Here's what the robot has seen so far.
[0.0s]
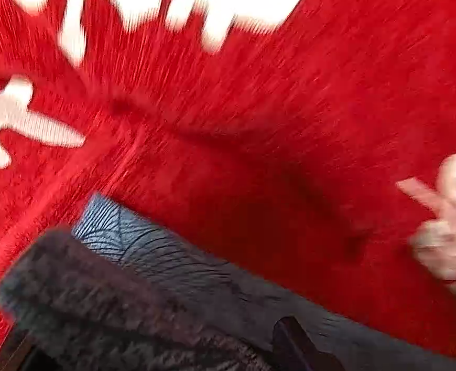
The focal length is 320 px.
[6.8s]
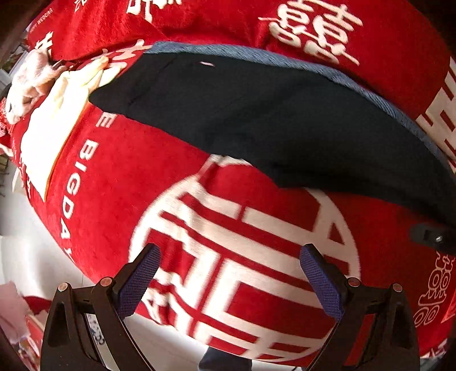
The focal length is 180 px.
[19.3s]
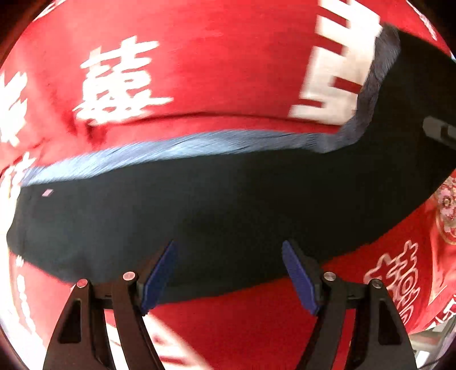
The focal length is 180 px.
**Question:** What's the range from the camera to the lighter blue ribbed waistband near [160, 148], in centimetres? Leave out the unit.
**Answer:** 19.7

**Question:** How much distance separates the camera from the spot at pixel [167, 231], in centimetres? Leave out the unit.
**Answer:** 16.4

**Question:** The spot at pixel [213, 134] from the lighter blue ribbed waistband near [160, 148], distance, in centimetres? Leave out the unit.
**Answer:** 6.8

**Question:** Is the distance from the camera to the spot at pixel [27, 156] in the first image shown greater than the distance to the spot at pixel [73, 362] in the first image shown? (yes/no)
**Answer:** Yes.

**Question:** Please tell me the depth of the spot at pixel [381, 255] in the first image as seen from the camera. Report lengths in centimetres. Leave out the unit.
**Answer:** 22.7

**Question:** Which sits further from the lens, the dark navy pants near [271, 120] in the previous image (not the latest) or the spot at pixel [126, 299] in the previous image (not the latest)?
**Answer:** dark navy pants near [271, 120] in the previous image (not the latest)

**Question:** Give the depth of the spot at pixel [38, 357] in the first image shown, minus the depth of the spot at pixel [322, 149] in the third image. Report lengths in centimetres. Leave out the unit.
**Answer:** -13.7

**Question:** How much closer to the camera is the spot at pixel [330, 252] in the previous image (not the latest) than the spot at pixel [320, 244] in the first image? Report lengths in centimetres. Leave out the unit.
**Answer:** 7.1

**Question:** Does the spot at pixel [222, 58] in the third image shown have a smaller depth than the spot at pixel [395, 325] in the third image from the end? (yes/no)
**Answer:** Yes.

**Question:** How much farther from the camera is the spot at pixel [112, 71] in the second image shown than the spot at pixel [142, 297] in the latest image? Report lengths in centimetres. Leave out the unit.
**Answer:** 18.4

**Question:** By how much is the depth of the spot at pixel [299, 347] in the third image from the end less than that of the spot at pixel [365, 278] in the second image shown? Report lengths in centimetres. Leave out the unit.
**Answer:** 4.3

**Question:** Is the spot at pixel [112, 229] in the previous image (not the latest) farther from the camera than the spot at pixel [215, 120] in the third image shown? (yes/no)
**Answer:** No.

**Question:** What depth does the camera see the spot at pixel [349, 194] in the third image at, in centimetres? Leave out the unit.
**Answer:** 19.0

